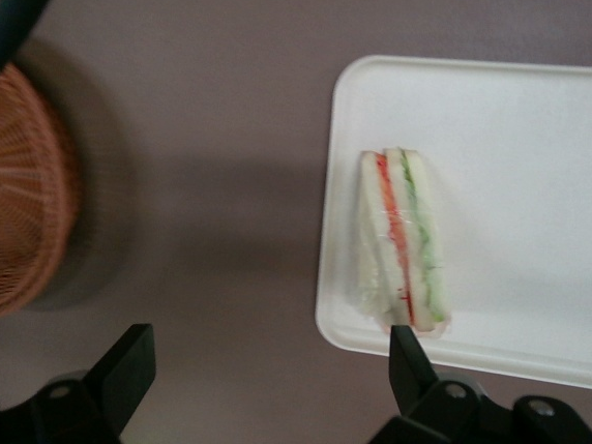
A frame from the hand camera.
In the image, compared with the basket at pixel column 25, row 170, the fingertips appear lower.
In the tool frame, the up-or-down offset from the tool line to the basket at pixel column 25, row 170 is 4.4 centimetres up.
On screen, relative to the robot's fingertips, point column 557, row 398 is lower.
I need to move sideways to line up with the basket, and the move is 26.1 centimetres to the left.
